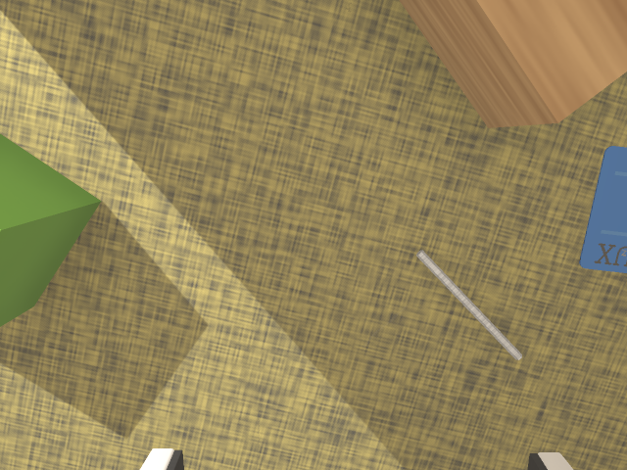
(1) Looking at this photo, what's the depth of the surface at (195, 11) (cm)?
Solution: Roughly 19.1 cm
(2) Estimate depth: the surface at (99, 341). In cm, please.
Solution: Roughly 21.7 cm
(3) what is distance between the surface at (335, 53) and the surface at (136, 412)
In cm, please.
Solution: Roughly 18.4 cm
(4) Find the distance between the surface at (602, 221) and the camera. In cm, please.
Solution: Roughly 20.8 cm
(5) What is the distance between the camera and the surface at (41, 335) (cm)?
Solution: Roughly 21.6 cm
